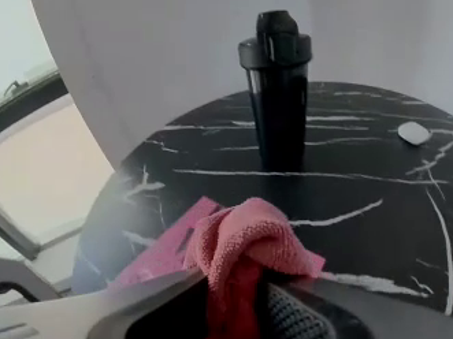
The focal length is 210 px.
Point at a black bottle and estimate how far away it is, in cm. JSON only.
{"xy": [278, 99], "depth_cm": 24.3}
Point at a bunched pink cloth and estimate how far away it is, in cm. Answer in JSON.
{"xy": [251, 249], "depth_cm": 9.0}
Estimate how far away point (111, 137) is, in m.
0.70
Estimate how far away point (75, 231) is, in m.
1.19
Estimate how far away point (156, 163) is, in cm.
40.7
